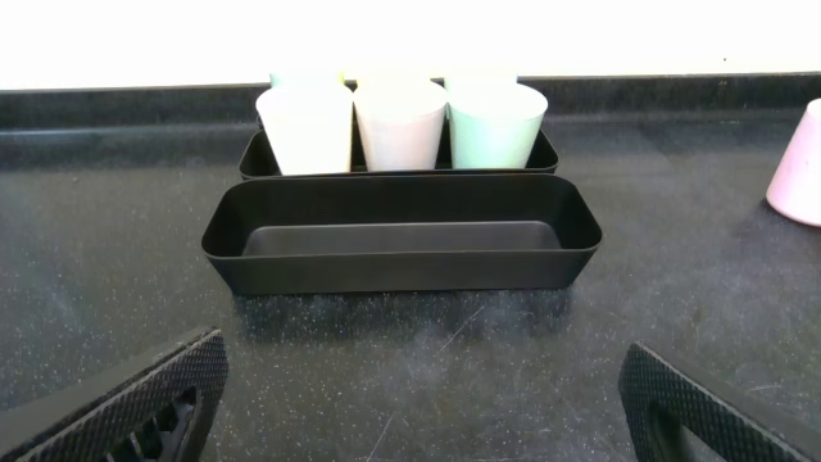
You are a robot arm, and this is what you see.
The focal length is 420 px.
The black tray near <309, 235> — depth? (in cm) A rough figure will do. 34 cm
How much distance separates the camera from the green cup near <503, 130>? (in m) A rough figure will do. 0.33 m
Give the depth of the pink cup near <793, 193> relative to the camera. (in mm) 354 mm
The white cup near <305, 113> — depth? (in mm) 360 mm
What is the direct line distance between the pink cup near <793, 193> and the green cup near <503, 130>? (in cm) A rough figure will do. 26 cm
